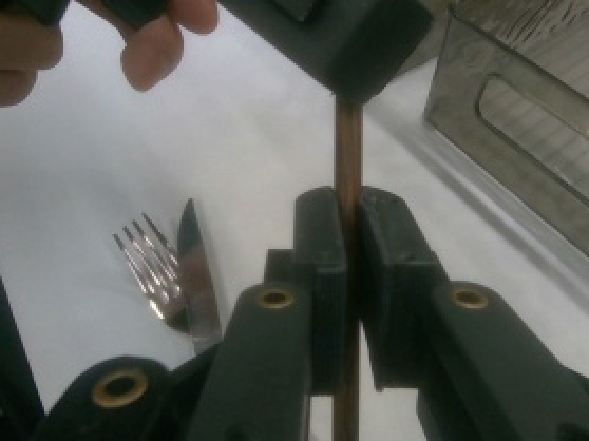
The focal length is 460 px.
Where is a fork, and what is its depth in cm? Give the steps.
Location: (153, 260)
Edge pixels: (138, 280), (176, 260)
Span in pixels = √((176 − 138)² + (280 − 260)²) = 43 px
Real span ≈ 2.0 cm
Distance from the camera = focal length × real span / span in pixels = 460 × 2.0 / 43 = 21.4 cm
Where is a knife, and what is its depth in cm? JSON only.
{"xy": [195, 279], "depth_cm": 21.7}
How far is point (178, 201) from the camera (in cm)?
25.1
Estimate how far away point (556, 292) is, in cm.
22.0
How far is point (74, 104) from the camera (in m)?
0.292
